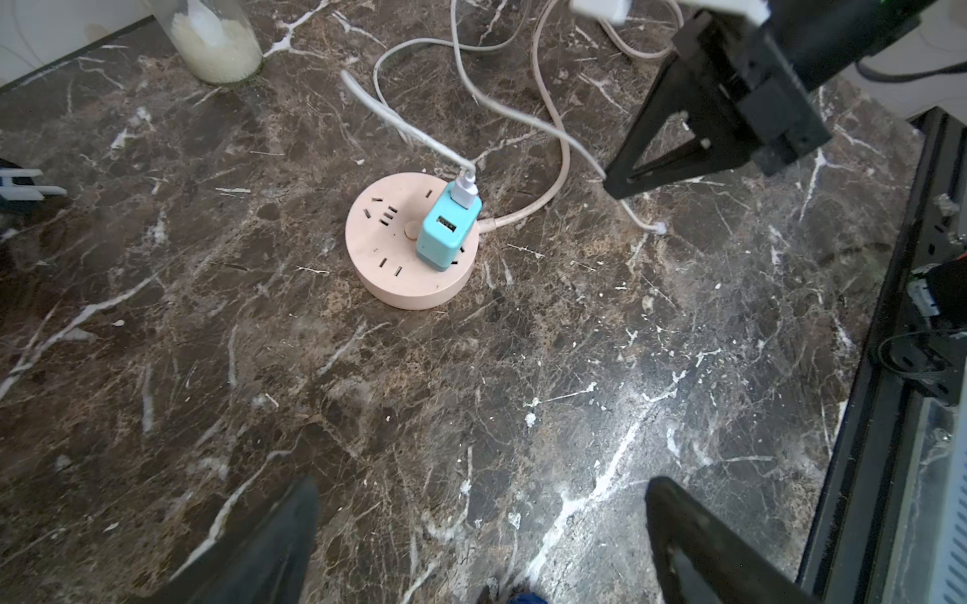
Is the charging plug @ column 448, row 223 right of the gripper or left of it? Left
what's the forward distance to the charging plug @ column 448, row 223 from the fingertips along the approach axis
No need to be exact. 0.15 m
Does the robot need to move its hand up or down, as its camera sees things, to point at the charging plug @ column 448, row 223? Up
